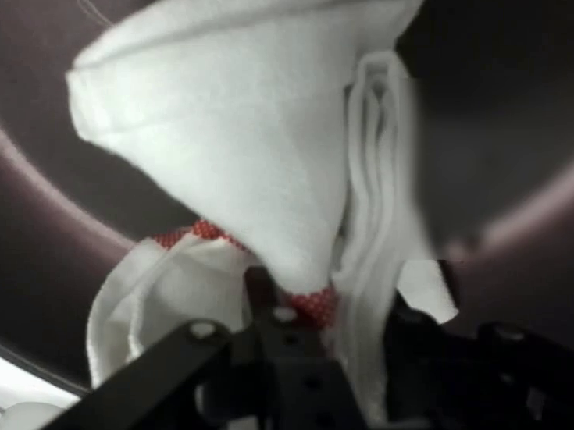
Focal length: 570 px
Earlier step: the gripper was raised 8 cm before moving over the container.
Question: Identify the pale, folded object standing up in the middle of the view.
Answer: It is a piece of cloth, probably a towel.

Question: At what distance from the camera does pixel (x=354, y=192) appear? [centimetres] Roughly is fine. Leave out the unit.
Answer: 15

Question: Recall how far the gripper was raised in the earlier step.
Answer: The gripper was raised 8 cm.

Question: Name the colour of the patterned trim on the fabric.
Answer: Red

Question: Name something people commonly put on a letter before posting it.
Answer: A postage stamp

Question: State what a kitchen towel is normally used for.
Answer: Drying dishes or hands

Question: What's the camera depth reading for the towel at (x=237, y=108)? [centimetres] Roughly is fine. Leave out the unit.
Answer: 14

